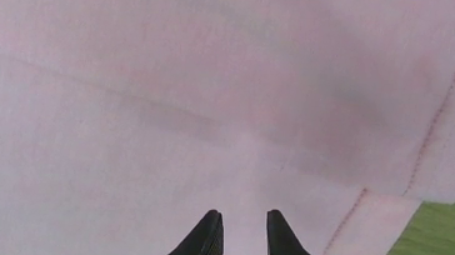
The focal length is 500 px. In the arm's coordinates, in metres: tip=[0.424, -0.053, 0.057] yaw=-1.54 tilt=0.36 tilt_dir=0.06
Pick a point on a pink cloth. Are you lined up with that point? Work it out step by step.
Pink cloth: pixel (115, 46)
Spot straight below the gripper: (248, 163)
Gap right in the image ≈ -0.041 m
Gap up in the image ≈ 0.043 m
Image right, in the arm's axes = (cos(yaw), sin(yaw)) = (cos(-1.54), sin(-1.54)) = (0.031, -1.000)
Image up, in the arm's axes = (-sin(yaw), cos(yaw)) = (1.000, 0.031)
Move = gap right · image right + gap up · image up = -0.041 · (0.031, -1.000) + 0.043 · (1.000, 0.031) = (0.042, 0.042) m
Target = tip + move = (0.424, -0.053) + (0.042, 0.042) = (0.466, -0.011) m
Distance to move = √(0.042² + 0.042²) = 0.059 m
Lined up (within 0.02 m)? 0.059 ≥ 0.02, so no
